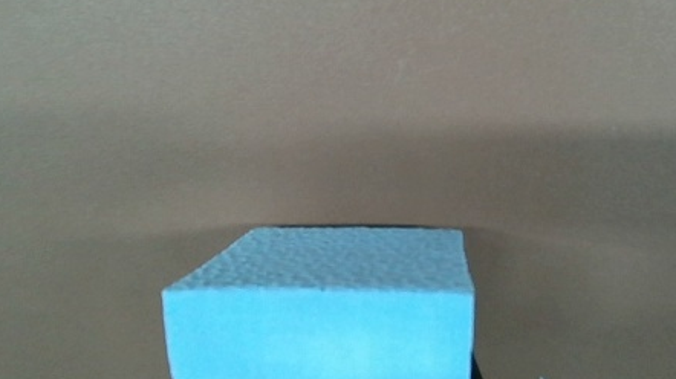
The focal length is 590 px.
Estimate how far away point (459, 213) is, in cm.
17.7
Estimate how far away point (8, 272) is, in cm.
18.5
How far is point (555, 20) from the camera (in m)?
0.167
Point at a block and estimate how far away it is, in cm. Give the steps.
Pixel: (318, 341)
Edges: (172, 372), (470, 372)
Size in the image = 470 − 172 = 298 px
Actual size ≈ 5.8 cm
Depth = focal length × actual size ÷ size in the image = 590 × 5.8 ÷ 298 = 11.5 cm
